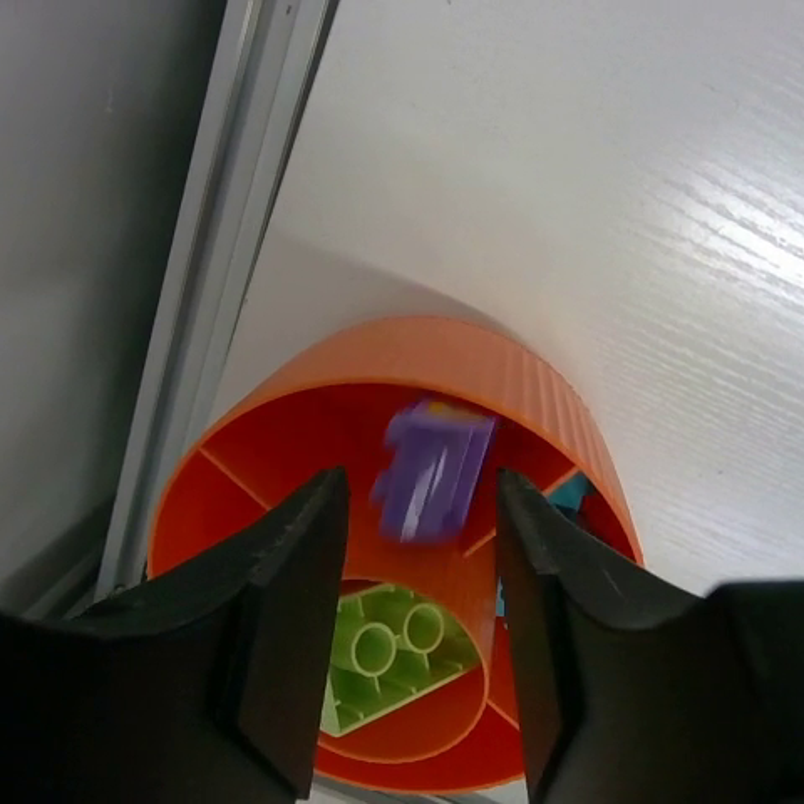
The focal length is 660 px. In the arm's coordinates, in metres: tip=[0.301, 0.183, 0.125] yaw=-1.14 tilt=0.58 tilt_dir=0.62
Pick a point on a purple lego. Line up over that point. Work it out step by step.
Purple lego: at (439, 443)
Where the gripper would land: (430, 455)
Error right in the picture: about 0.003 m
Error up in the picture: about 0.003 m
Picture right, in the arm's axes = (cos(yaw), sin(yaw)) = (cos(-1.14), sin(-1.14)) = (0.418, -0.909)
Picture up, in the arm's axes = (-sin(yaw), cos(yaw)) = (0.909, 0.418)
Move = error right * picture right + error up * picture up = 0.003 * (0.418, -0.909) + 0.003 * (0.909, 0.418) = (0.004, -0.001) m
New position = tip + move = (0.301, 0.183) + (0.004, -0.001) = (0.305, 0.182) m
Length of the move = sqrt(0.004^2 + (-0.001)^2) = 0.004 m
Already lined up (within 0.02 m)? 0.004 < 0.02, so yes
